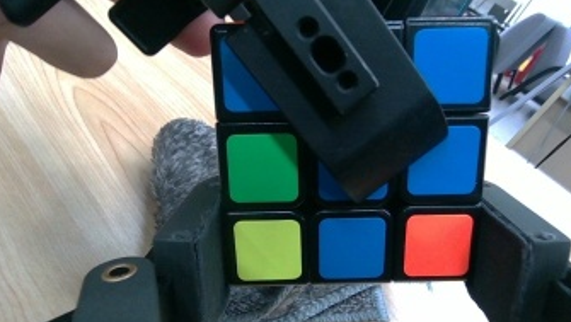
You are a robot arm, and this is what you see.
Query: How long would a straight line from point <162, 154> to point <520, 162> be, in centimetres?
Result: Point <162, 154> and point <520, 162> are 47.7 cm apart.
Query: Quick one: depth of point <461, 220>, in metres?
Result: The estimated depth of point <461, 220> from the camera is 0.080 m.
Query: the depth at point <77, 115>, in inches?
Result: From the viewpoint of this photo, point <77, 115> is 9.8 in away.
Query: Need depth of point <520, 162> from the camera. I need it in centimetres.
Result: Relative to the camera, point <520, 162> sits at a depth of 48.0 cm.
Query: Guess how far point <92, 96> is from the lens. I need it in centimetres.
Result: The depth of point <92, 96> is 26.8 cm.
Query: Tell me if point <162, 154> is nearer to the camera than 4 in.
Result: No.
